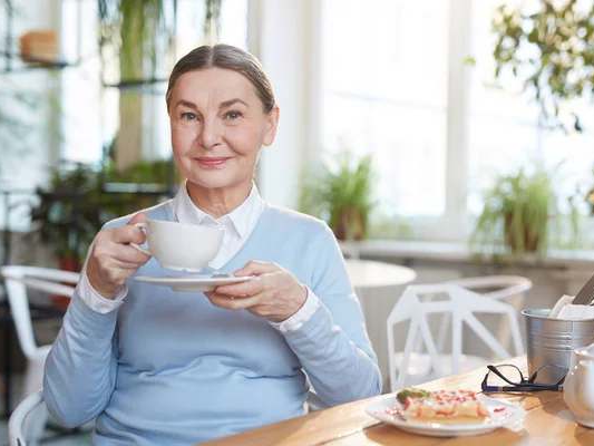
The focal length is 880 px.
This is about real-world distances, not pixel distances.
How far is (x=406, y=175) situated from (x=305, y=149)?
0.53 m

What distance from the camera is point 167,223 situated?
124 centimetres

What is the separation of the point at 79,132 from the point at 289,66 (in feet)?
5.64

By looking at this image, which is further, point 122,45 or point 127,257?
point 122,45

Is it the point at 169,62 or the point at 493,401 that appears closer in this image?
the point at 493,401

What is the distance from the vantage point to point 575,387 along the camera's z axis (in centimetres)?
119

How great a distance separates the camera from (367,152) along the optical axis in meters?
4.26

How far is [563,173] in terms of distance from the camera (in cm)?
366

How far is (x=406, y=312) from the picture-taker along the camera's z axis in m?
2.25

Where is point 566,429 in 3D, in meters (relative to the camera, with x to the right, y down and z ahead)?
(0.37, 0.28, 1.19)

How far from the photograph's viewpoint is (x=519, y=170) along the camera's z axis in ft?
11.8

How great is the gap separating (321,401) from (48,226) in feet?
11.2

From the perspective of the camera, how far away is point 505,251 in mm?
3616

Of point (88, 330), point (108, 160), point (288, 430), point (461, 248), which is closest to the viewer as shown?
point (288, 430)

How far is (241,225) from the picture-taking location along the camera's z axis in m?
1.59

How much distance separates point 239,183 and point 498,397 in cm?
59

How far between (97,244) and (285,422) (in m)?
0.38

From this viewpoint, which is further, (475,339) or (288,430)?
(475,339)

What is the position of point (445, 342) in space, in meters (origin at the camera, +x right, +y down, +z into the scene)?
(0.62, 0.50, 3.63)

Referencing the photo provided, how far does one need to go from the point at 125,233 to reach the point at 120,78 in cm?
307

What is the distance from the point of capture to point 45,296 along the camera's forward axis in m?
4.89

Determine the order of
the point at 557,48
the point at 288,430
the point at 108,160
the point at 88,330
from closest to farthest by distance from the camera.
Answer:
the point at 288,430 → the point at 88,330 → the point at 557,48 → the point at 108,160

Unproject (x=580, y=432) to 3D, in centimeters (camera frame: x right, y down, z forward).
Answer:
(38, 28, 118)
